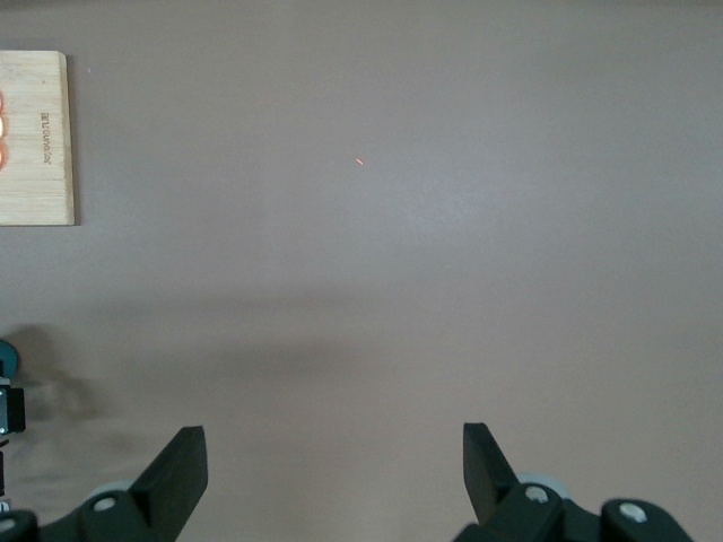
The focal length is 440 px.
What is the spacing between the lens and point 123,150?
61.9cm

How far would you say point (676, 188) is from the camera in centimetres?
61.9

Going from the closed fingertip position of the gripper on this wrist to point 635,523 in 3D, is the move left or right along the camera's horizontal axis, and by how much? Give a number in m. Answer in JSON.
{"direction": "right", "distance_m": 0.068}

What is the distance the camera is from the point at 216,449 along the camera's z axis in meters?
0.655

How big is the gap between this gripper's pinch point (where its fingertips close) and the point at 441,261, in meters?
0.487

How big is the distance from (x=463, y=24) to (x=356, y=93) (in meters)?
0.176

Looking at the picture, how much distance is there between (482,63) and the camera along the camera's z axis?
1.991 ft

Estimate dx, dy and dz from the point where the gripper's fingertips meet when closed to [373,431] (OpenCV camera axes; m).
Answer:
(0.024, 0.178, 0.487)

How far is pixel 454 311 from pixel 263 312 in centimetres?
27.8

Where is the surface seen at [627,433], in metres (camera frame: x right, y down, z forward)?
(0.394, 0.240, 0.649)

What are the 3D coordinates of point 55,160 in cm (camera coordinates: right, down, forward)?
(-42.8, -15.5, 60.1)

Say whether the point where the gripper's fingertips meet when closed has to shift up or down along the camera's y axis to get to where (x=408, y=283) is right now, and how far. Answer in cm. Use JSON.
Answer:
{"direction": "up", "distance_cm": 4.4}

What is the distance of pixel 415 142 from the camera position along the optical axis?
0.616 m

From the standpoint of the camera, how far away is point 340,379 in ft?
2.115

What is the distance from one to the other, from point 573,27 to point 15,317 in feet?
2.963

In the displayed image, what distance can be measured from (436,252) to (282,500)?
44.1cm

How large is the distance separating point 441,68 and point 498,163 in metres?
0.155

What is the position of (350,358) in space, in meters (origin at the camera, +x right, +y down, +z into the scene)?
(-0.020, 0.126, 0.642)

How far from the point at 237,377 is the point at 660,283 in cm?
63.3

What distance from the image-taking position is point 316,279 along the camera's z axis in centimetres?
63.3

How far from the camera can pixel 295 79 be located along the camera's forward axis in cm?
61.0

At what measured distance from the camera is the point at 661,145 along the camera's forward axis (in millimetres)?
614

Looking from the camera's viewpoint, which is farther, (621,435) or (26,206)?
(621,435)

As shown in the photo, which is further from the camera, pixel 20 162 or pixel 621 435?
pixel 621 435

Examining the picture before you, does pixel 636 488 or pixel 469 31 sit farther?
pixel 636 488
